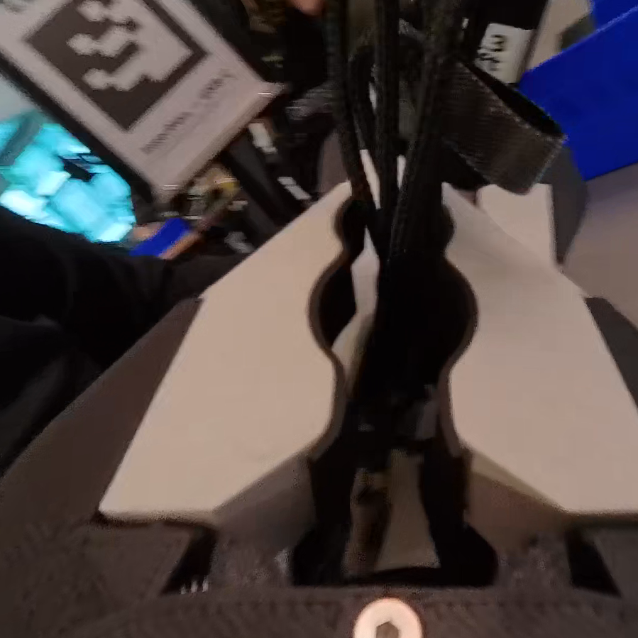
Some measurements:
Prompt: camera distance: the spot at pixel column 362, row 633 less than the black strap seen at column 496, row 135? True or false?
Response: True.

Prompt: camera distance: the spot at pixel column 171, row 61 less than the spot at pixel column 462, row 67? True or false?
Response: False.

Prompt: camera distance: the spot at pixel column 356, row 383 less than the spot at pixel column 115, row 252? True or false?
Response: True.

